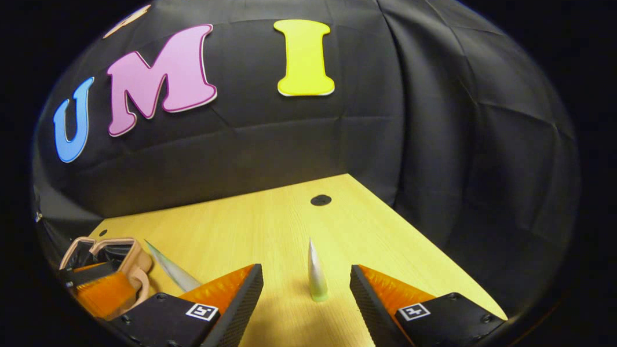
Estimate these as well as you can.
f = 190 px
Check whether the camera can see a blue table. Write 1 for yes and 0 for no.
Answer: 0
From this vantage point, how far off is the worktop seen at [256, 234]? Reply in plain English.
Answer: The camera is 14.3 inches from the worktop seen at [256, 234].
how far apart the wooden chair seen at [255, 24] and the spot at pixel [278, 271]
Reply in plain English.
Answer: I don't see a wooden chair.
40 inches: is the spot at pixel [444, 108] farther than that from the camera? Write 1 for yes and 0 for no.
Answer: 0
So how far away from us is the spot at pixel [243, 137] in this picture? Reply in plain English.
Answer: 18.4 inches.
